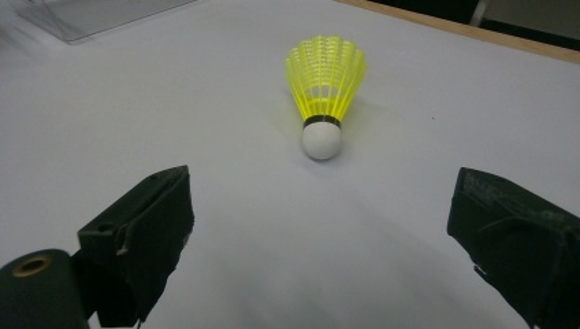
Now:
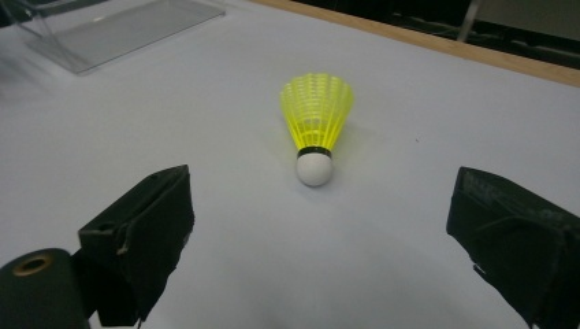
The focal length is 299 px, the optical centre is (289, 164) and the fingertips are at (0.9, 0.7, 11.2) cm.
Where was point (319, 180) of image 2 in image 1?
[326, 153]
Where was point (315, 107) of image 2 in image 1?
[324, 73]
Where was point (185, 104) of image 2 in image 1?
[183, 77]
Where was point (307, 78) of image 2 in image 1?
[316, 41]
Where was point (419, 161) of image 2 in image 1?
[433, 139]
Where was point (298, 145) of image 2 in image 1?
[304, 115]
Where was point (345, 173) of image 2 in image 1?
[354, 148]
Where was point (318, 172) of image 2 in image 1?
[325, 143]
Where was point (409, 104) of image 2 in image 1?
[423, 83]
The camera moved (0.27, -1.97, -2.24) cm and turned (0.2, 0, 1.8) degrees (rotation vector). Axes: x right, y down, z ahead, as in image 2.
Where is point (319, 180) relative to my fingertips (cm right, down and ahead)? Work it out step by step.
In image 1: (326, 153)
Lens distortion: small
Without the rotation = (326, 153) rotated by (-0.2, 0, -1.8) degrees = (326, 153)
Parallax in y = 153 - 180 = -27 px
Pixels from centre = 153 - 164 = -11 px
Depth = (focal length · move down - pixels from centre · move ahead) / parallax = (299 · (-1.97) - (-11) · (-2.24)) / (-27) = (-589.03 - 24.64) / (-27) = -613.67 / (-27) = 22.7 cm
Right of the camera = (x - centre x) · depth / focal length = (319 - 289) · 22.7 / 299 = 2.3 cm
Down from the camera = (y - centre y) · depth / focal length = (180 - 164) · 22.7 / 299 = 1.2 cm
Offset = (right, down, depth) - fingertips = (2.3, 1.2, 22.7) - (0.9, 0.7, 11.2) = (1.4, 0.5, 11.5) cm
Between the fingers? no
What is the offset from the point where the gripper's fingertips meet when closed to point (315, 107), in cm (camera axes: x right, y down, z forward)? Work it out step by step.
In image 1: (324, 73)
Lens distortion: small
Without the rotation = (324, 73) rotated by (-0.2, 0, -1.8) degrees = (321, 73)
Parallax in y = 73 - 107 = -34 px
Pixels from centre = 73 - 164 = -91 px
Depth = (focal length · move down - pixels from centre · move ahead) / parallax = (299 · (-1.97) - (-91) · (-2.24)) / (-34) = (-589.03 - 203.84) / (-34) = -792.87 / (-34) = 23.3 cm
Right of the camera = (x - centre x) · depth / focal length = (315 - 289) · 23.3 / 299 = 2.0 cm
Down from the camera = (y - centre y) · depth / focal length = (107 - 164) · 23.3 / 299 = -4.4 cm
Offset = (right, down, depth) - fingertips = (2.0, -4.4, 23.3) - (0.9, 0.7, 11.2) = (1.1, -5.1, 12.1) cm
Between the fingers? no
